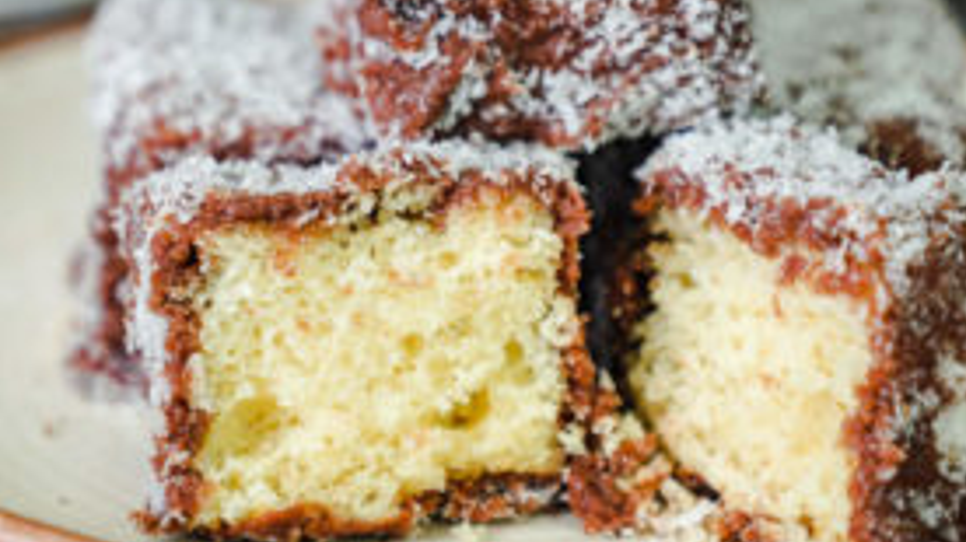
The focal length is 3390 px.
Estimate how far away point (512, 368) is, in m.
0.355
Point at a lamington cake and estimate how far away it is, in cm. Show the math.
Location: (358, 340)
Edges: (145, 365), (579, 316)
Apparent size = sqrt((579 - 145)^2 + (365 - 316)^2) = 437 px
Real size: about 4.5 cm
Depth = focal length * real size / apparent size = 3390 * 4.5 / 437 = 34.9 cm
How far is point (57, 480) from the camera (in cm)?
35.7
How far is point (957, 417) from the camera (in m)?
0.336
